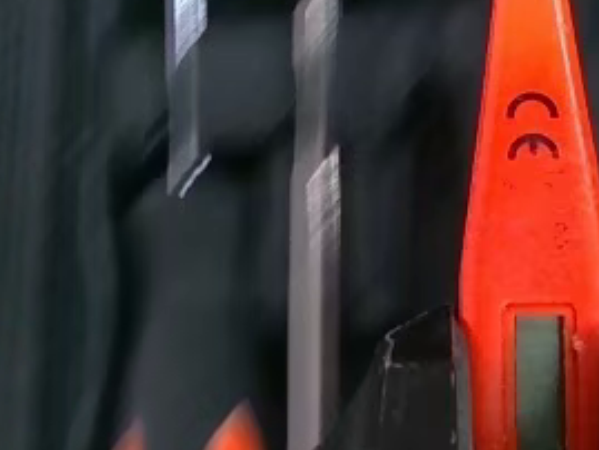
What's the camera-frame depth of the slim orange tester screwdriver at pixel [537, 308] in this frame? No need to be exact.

86 millimeters

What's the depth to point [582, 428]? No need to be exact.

83 millimeters

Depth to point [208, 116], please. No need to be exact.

149 millimeters

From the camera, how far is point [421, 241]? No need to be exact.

133 millimeters

